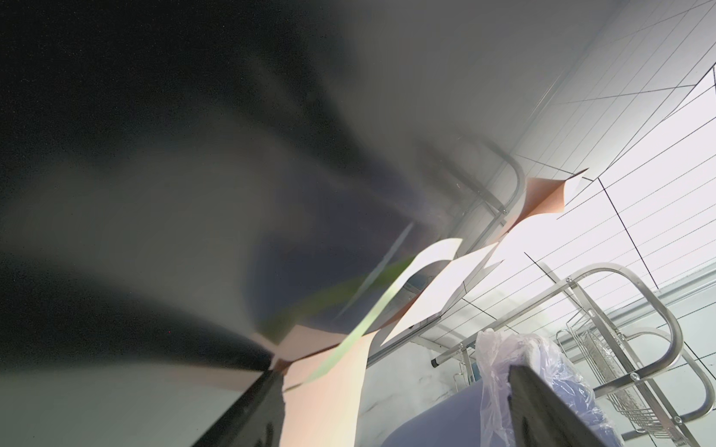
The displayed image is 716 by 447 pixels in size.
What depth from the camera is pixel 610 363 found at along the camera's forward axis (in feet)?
1.476

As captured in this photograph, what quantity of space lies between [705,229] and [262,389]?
83.2 cm

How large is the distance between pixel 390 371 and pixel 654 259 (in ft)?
1.960

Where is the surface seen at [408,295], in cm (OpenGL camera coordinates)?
(2.7, -3.5, -15.3)

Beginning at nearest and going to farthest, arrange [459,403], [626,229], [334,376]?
[334,376] < [459,403] < [626,229]

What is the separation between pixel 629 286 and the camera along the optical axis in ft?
2.075

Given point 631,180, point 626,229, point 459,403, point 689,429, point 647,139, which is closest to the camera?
point 459,403

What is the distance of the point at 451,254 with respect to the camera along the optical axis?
142 millimetres

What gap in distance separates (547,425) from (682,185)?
62.3 cm

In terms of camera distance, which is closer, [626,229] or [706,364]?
[626,229]

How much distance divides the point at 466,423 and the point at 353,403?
0.195 metres

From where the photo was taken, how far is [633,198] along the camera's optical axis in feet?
1.477

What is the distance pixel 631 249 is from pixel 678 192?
0.443ft

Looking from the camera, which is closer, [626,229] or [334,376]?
[334,376]

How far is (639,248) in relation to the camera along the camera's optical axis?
542 millimetres

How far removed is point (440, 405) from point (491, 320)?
0.367m

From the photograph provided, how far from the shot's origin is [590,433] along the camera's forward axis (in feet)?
0.219

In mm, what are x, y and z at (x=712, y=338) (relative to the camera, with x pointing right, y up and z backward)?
(770, -234, -576)

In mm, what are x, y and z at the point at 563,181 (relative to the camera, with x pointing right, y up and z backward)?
(133, 25, -177)

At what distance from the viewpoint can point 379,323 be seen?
0.507 feet

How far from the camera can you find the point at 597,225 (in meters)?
0.489

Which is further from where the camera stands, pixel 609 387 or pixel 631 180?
pixel 631 180

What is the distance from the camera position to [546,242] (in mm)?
510
